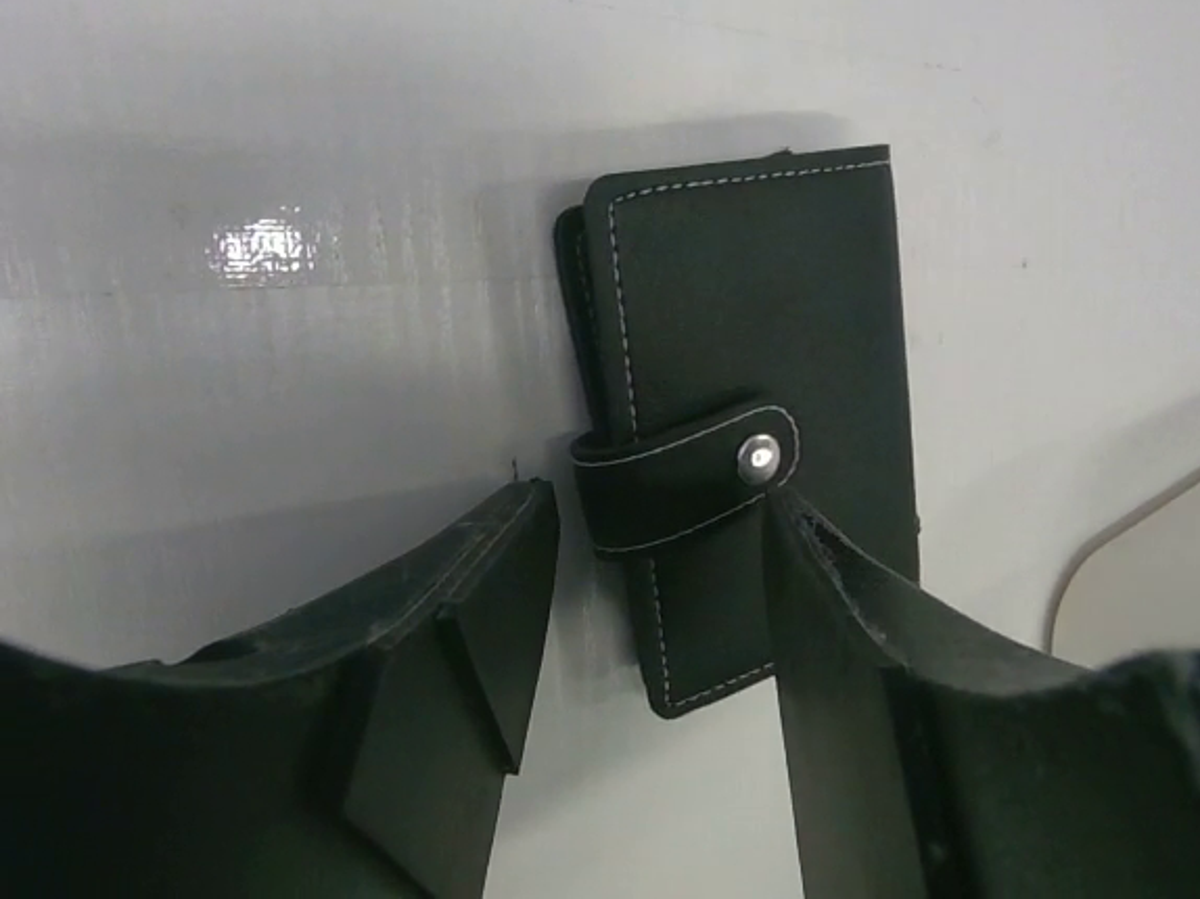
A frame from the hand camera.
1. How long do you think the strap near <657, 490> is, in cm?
4.2
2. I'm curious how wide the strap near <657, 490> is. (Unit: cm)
2.0
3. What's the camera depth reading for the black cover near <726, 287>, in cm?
14.7
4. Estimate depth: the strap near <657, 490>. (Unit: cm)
14.3
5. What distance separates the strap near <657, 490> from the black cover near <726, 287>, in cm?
3.8
